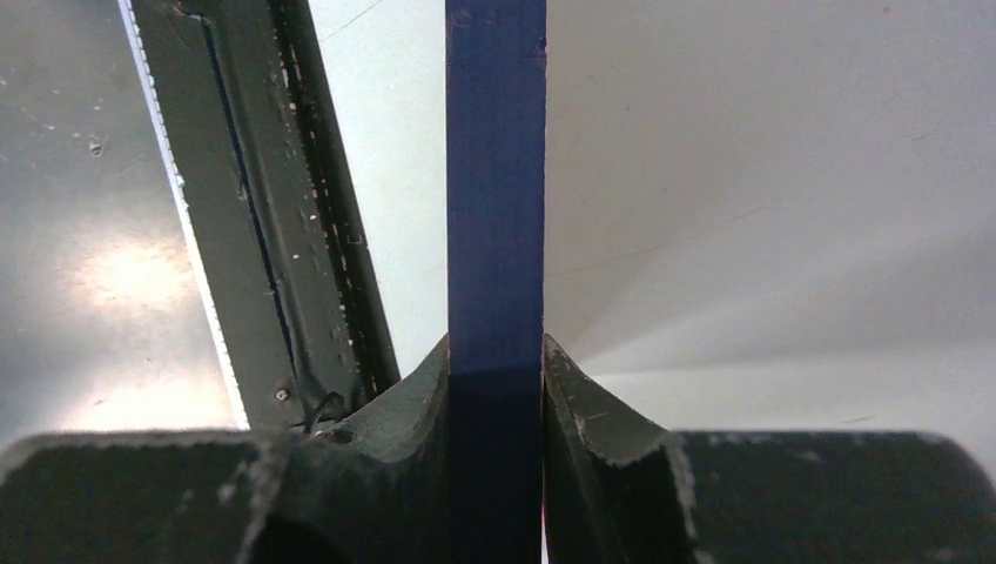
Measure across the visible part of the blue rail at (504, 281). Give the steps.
True size ≈ 1.9 cm
Endpoints: (447, 282), (542, 281)
Size in the image = √((542 - 447)² + (282 - 281)²) = 95 px
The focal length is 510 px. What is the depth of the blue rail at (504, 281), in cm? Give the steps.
Distance = focal length × true size / size in the image = 510 × 1.9 / 95 = 10.2 cm
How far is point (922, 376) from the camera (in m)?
0.429
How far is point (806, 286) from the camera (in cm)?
42.6
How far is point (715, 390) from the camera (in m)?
0.443
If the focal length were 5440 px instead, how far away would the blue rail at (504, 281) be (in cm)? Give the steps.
Distance = focal length × true size / size in the image = 5440 × 1.9 / 95 = 108.8 cm
